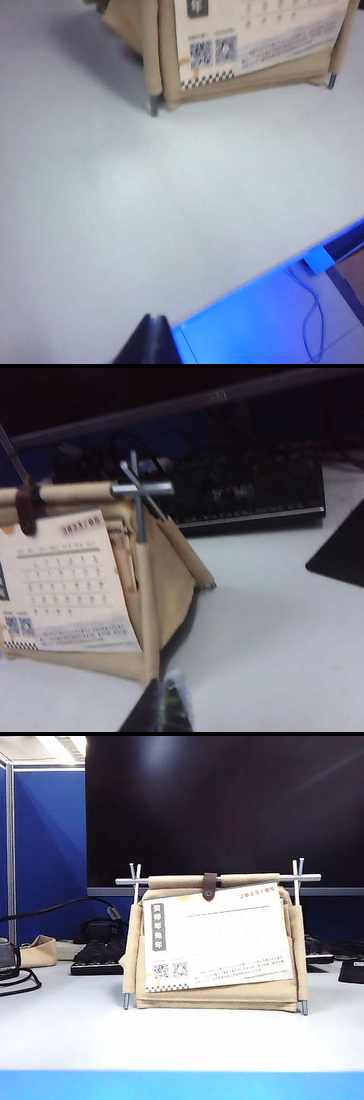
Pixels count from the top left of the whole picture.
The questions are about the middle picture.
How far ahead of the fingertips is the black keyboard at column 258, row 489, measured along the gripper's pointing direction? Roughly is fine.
0.33 m.
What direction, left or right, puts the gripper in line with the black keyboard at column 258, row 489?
Right.
